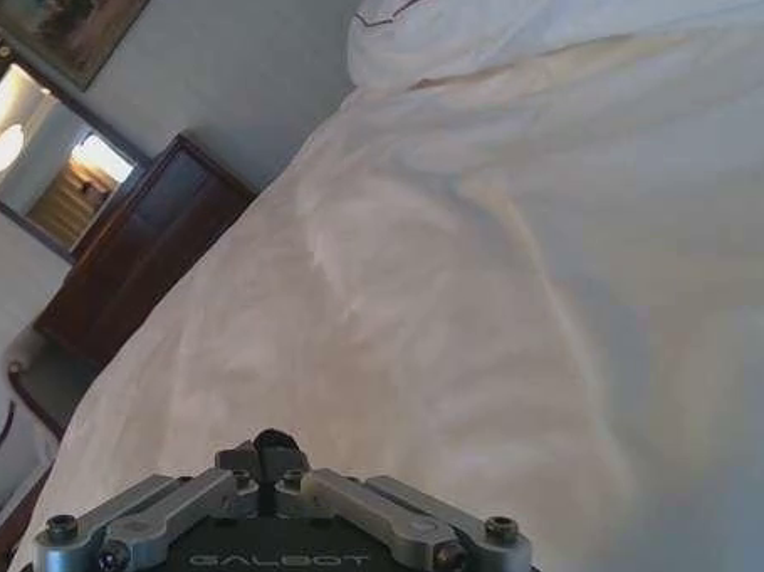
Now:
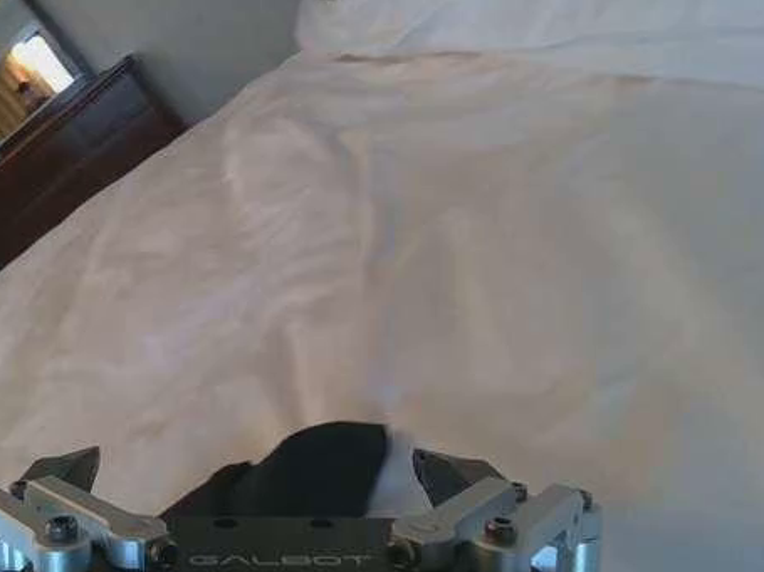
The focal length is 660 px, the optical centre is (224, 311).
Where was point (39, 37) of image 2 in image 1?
[93, 136]
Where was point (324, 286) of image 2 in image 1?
[528, 440]
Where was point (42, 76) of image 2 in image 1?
[104, 171]
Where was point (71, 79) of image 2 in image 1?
[130, 169]
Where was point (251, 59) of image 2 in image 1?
[301, 108]
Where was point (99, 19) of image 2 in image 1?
[145, 106]
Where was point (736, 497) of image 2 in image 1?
out of view
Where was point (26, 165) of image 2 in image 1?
[100, 264]
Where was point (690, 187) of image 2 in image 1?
out of view
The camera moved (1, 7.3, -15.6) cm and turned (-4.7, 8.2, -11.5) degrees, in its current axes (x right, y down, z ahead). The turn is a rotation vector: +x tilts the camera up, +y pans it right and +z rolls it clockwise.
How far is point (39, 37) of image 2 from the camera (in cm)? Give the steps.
Same point in image 1: (93, 136)
Lens distortion: small
Corrected for the turn = (93, 136) rotated by (4.7, -8.2, 11.5) degrees = (33, 35)
Disparity in x = 33 - 39 = -6 px, too small to triangulate
Depth ~ 329.7 cm
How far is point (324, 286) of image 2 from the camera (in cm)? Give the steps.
Same point in image 1: (528, 440)
Lens distortion: small
Corrected for the turn = (528, 440) rotated by (4.7, -8.2, 11.5) degrees = (393, 425)
Disparity in y = 425 - 286 = 139 px
Pixels from centre = 425 - 311 = 114 px
Depth = (focal length * move down - pixels from centre * move ahead) / disparity = (660 * 7.3 - 114 * (-15.6)) / 139 = (4818 - (-1778.4)) / 139 = 6596.4 / 139 = 47.5 cm
